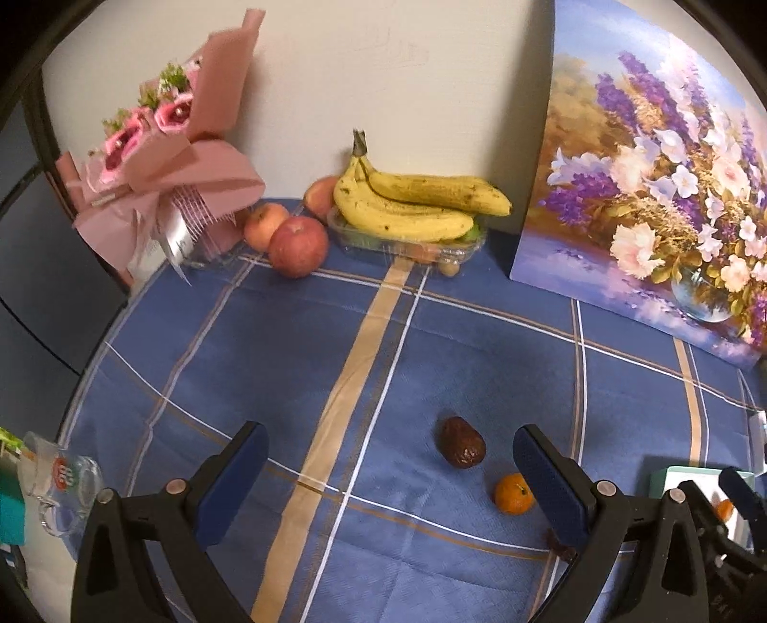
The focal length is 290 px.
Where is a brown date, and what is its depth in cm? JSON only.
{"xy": [462, 442], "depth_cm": 21.7}
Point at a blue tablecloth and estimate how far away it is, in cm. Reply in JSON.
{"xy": [269, 345], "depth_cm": 29.8}
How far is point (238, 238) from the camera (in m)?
0.374
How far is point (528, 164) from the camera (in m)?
0.298
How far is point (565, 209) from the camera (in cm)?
25.7
